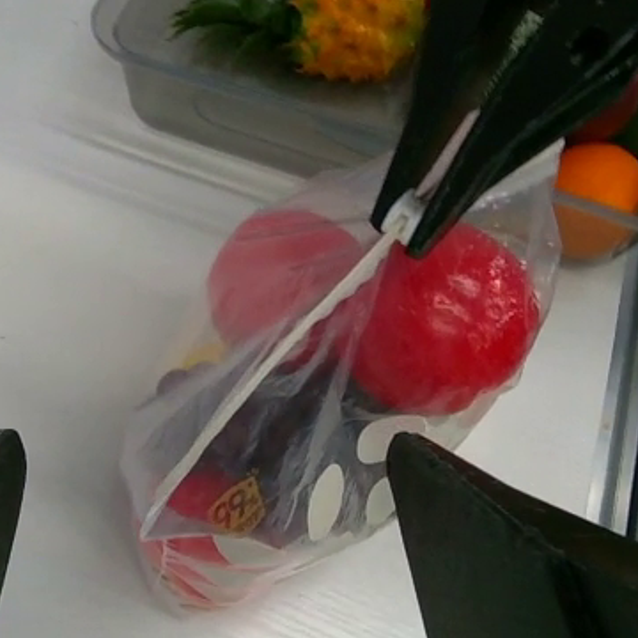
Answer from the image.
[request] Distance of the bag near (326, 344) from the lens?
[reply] 9.8 inches.
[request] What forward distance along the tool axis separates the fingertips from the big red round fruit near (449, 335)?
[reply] 3.5 inches.
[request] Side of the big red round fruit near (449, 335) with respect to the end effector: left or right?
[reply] Right.
